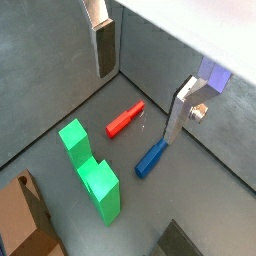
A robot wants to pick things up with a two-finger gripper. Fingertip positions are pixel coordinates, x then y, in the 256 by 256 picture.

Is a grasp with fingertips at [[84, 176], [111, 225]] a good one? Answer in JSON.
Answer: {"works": true}

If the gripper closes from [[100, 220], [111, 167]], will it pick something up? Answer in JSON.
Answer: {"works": true}

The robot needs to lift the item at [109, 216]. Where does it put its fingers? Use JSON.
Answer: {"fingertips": [[88, 208], [119, 175]]}

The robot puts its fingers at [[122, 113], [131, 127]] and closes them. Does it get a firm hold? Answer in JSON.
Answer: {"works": true}

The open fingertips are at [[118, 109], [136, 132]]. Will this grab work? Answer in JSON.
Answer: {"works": true}

